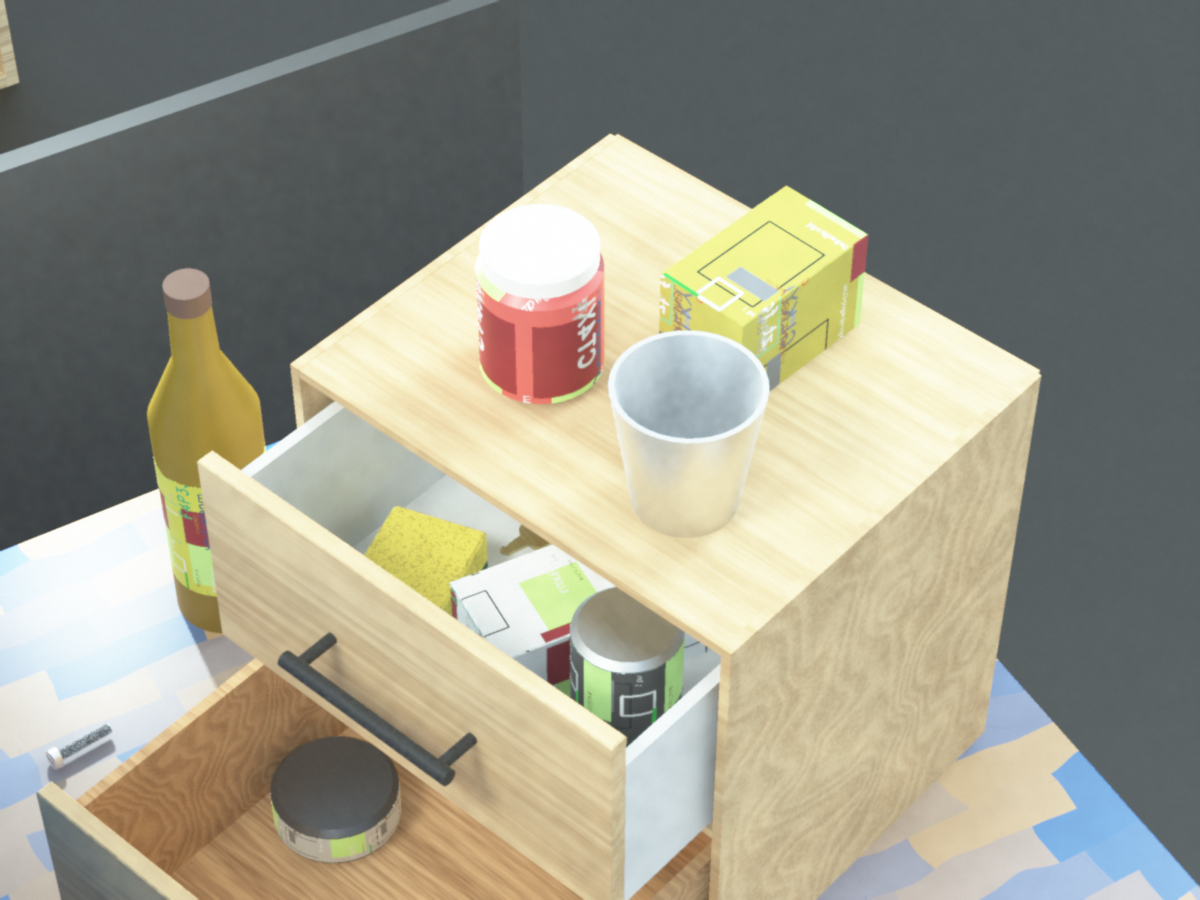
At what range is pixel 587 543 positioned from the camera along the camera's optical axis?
158.2 centimetres

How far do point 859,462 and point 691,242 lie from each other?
0.22 m

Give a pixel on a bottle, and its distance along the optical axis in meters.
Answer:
(195, 427), 1.845 meters

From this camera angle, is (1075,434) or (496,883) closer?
(496,883)

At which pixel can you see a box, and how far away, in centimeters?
(772,283), 162.6 centimeters

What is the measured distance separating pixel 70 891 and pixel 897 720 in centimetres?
53.2

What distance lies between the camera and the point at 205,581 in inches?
76.60

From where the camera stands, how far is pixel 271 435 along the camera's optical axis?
8.209 ft

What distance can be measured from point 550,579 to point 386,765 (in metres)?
0.23

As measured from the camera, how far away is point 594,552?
1577 mm

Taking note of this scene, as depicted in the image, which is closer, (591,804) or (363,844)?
(591,804)

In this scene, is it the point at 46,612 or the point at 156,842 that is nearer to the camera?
the point at 156,842

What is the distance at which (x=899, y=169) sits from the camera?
3592 mm

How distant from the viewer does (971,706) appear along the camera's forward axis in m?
1.88

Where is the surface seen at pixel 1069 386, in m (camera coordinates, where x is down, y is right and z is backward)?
(-0.076, 0.559, -3.311)

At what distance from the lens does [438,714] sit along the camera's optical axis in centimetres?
160.7

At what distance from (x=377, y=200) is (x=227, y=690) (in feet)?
2.35

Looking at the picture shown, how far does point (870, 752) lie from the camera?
1768mm

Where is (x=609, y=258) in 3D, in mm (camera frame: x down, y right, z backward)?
(-121, 6, -1752)
